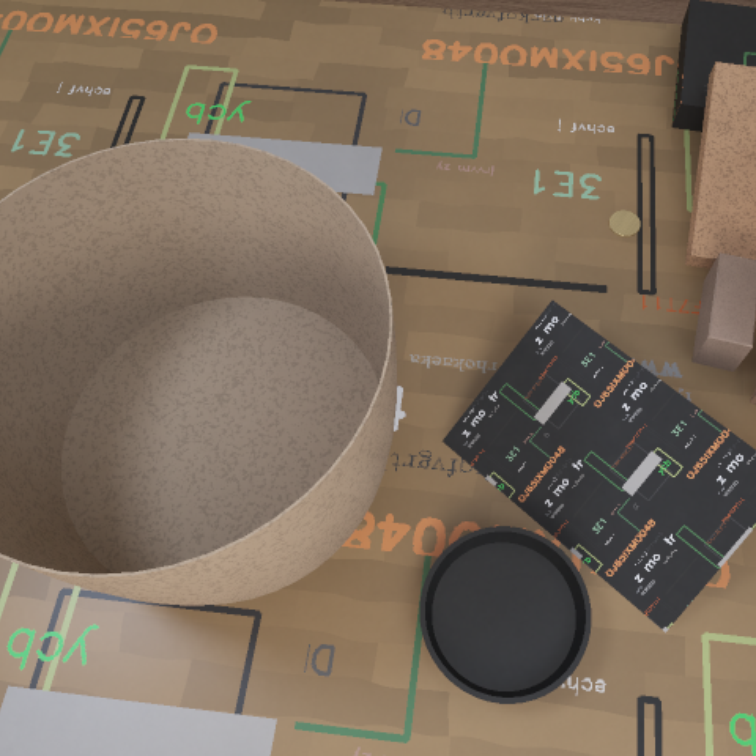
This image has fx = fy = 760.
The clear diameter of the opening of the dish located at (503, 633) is 0.073 meters.
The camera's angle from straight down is 26°.
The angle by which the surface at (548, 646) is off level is 0°.
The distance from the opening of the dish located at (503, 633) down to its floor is 0.010 meters.
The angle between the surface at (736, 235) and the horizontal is 11°.
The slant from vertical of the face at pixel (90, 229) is 3°.
